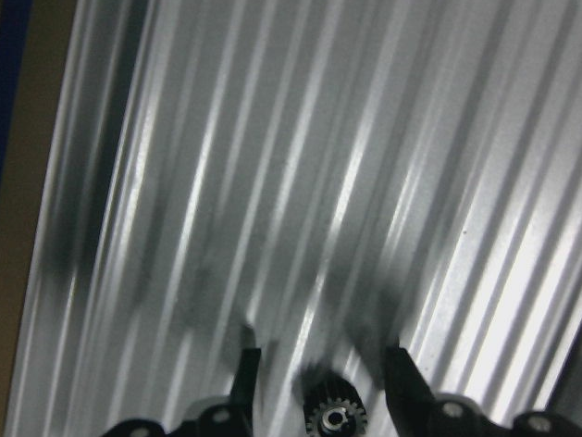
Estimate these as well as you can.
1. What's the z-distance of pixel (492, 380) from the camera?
Pixel (492, 380) lies at roughly 15.7 centimetres from the camera.
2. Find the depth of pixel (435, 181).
Pixel (435, 181) lies at roughly 14.6 centimetres from the camera.
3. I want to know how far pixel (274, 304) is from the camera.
From the viewpoint of this photo, pixel (274, 304) is 15.5 centimetres away.
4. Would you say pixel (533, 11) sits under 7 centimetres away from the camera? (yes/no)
No.
